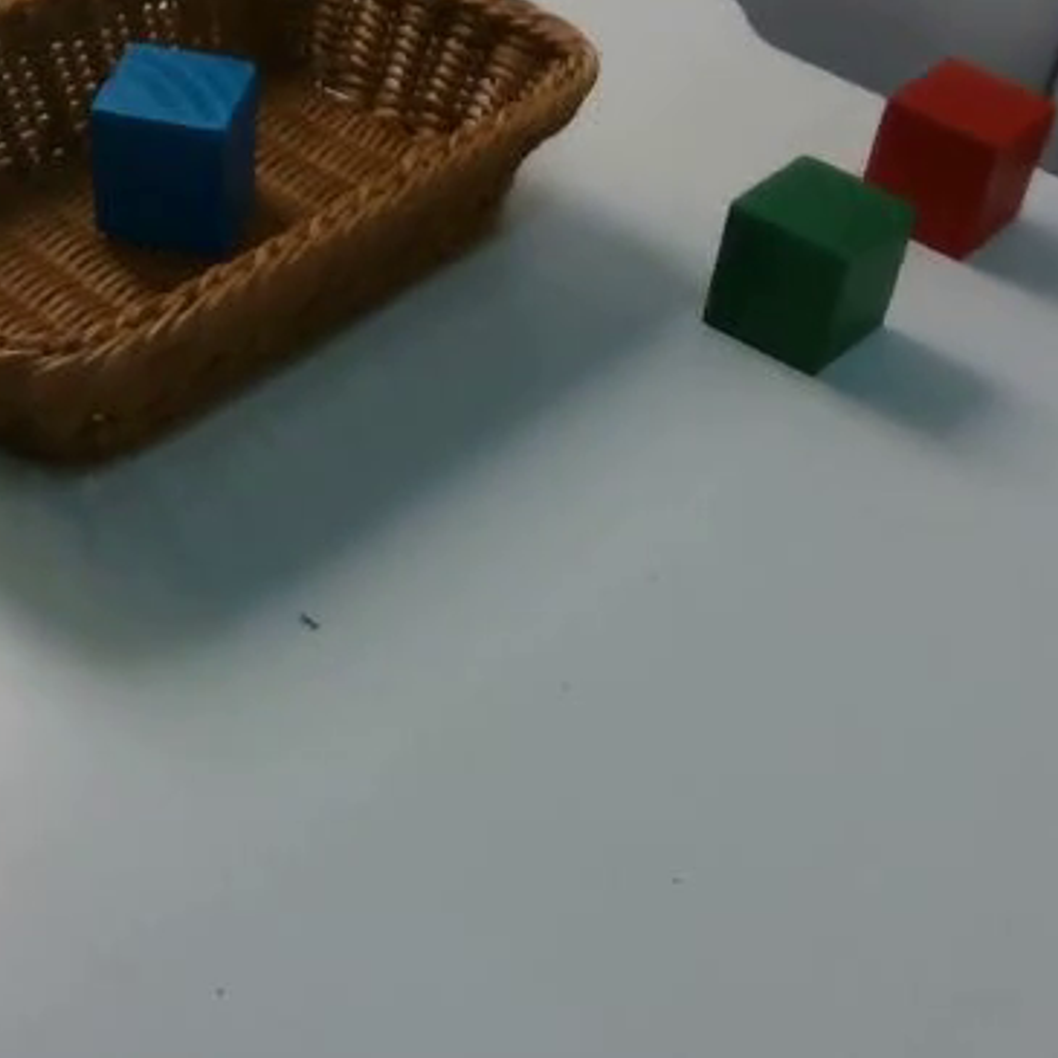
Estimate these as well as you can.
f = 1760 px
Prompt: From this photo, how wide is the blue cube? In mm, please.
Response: 60 mm.

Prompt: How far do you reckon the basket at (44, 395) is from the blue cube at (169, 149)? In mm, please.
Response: 145 mm.

